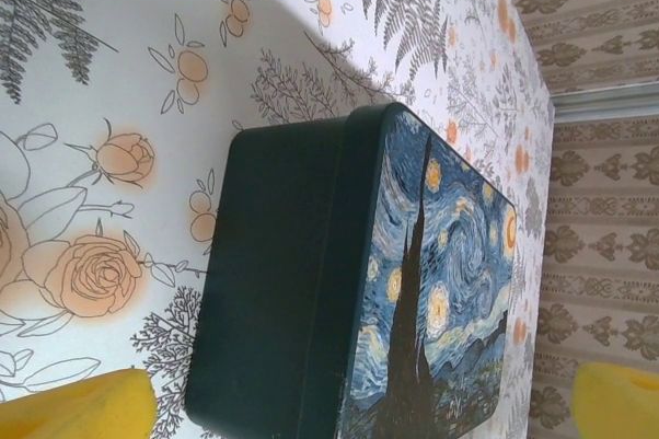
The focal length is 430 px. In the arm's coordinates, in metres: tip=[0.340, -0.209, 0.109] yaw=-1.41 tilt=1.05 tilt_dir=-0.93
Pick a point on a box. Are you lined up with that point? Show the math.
Box: at (328, 295)
Where the gripper would land if lowered straight down: (132, 328)
Error right in the picture ≈ 0.025 m
Error up in the picture ≈ 0.013 m
Picture right, in the arm's axes = (cos(yaw), sin(yaw)) = (cos(-1.41), sin(-1.41)) = (0.160, -0.987)
Picture up, in the arm's axes = (-sin(yaw), cos(yaw)) = (0.987, 0.160)
Move = error right × picture right + error up × picture up = 0.025 × (0.160, -0.987) + 0.013 × (0.987, 0.160) = (0.017, -0.023) m
Target = tip + move = (0.340, -0.209) + (0.017, -0.023) = (0.357, -0.232) m
Length of the move = √(0.017² + (-0.023)²) = 0.029 m
Lined up (within 0.02 m)? 0.029 ≥ 0.02, so no
